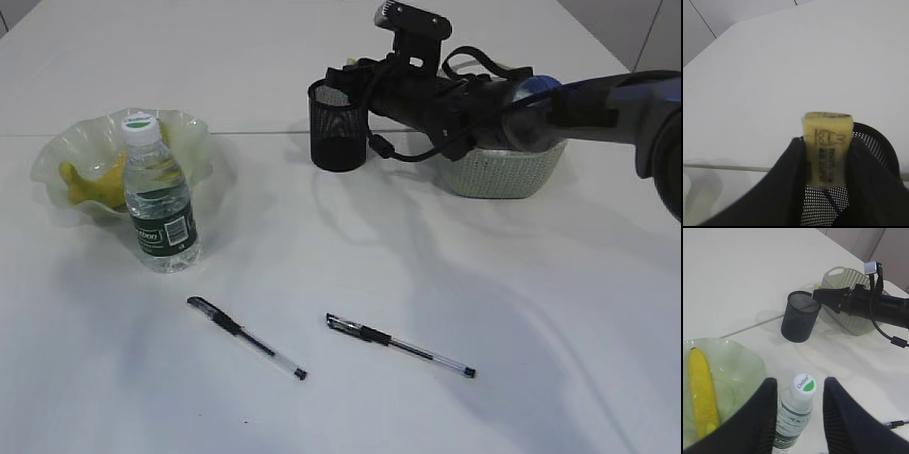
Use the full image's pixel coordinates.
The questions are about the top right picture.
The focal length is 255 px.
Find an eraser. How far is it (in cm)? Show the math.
Pixel: (827, 144)
Edge pixels: (828, 112), (828, 187)
Apparent size = 187 - 112 = 75 px
Real size ~ 3.3 cm
Depth = focal length * real size / apparent size = 255 * 3.3 / 75 = 11.2 cm
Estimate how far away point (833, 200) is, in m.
0.22
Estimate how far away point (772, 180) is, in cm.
8.1
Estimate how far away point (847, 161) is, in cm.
10.8
